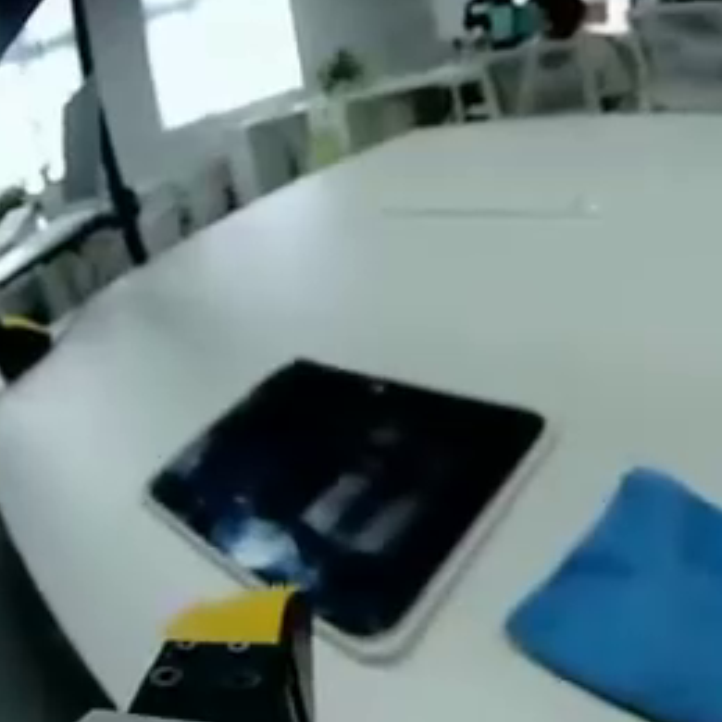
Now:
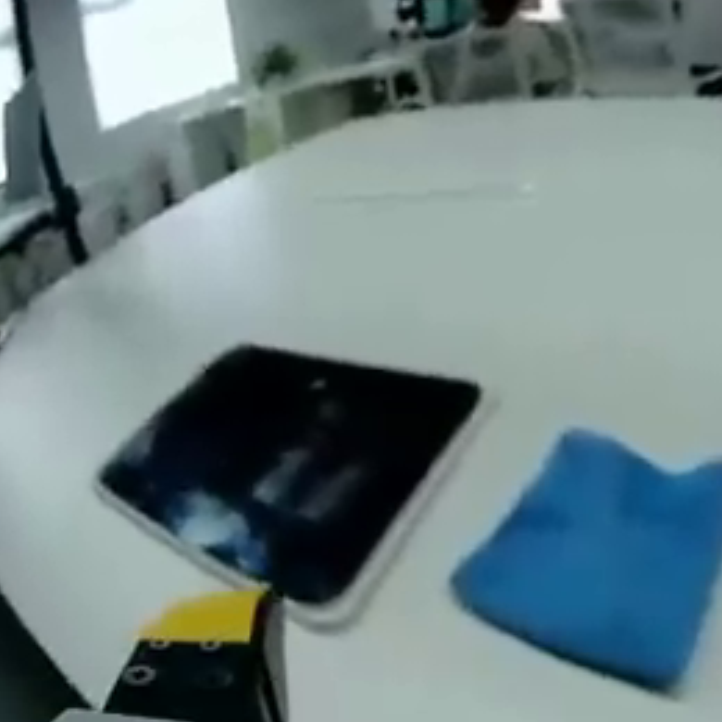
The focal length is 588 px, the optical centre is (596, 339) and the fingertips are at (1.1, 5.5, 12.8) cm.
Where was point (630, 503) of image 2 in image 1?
[693, 549]
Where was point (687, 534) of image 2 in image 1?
out of view
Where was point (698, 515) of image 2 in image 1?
out of view
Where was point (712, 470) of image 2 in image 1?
out of view
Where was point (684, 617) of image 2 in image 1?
out of view
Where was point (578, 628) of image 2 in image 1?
[636, 679]
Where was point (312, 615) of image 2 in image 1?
[361, 646]
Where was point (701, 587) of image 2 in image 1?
out of view
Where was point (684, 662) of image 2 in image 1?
out of view
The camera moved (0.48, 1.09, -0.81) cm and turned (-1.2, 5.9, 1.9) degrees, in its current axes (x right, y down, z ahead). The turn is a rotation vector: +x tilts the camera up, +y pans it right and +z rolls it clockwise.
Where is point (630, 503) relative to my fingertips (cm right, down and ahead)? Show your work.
Same point in image 1: (693, 549)
Lens distortion: too large to triangulate
Estimated depth ~ 23.4 cm
Right of the camera ~ 1.4 cm
Down from the camera ~ 6.7 cm
From the fingertips = (right, down, depth) - fingertips = (1.4, 6.7, 23.4) - (1.1, 5.5, 12.8) = (0.3, 1.2, 10.6) cm
Between the fingers? no
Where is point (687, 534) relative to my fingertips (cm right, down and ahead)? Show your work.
Same point in image 1: out of view, so can't triangulate
Estimated depth ~ 21.8 cm
Right of the camera ~ 3.5 cm
Down from the camera ~ 7.6 cm
From the fingertips = (right, down, depth) - fingertips = (3.5, 7.6, 21.8) - (1.1, 5.5, 12.8) = (2.4, 2.1, 9.0) cm
Between the fingers? no
